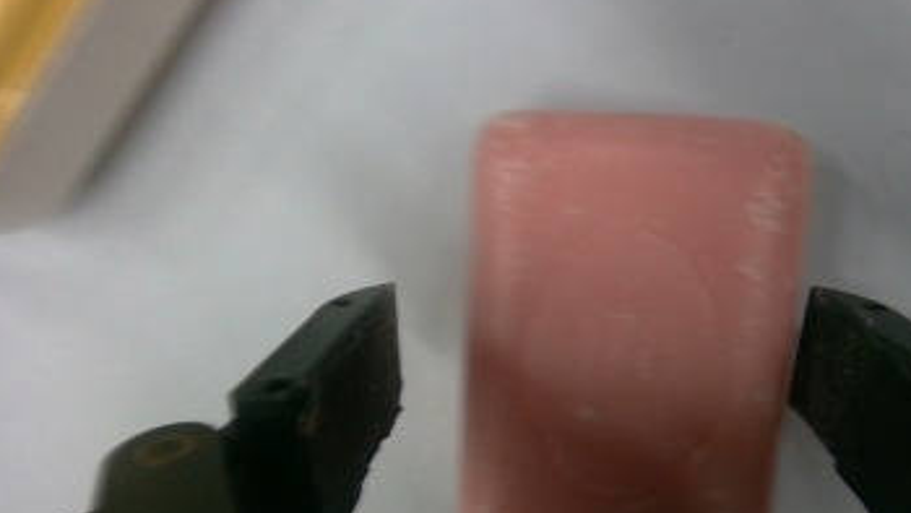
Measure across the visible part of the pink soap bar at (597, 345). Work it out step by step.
True span ~ 5.0 cm
Opposite edges: (470, 336), (789, 359)
Apparent span = sqrt((789 - 470)**2 + (359 - 336)**2) = 320 px
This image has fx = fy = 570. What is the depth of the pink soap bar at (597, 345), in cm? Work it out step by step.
Distance from the camera = focal length * true span / apparent span = 570 * 5.0 / 320 = 8.9 cm
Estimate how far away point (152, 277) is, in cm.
12.7
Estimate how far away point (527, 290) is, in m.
0.09
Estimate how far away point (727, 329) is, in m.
0.09
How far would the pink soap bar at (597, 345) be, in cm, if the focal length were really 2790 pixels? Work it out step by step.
Distance from the camera = focal length * true span / apparent span = 2790 * 5.0 / 320 = 43.6 cm
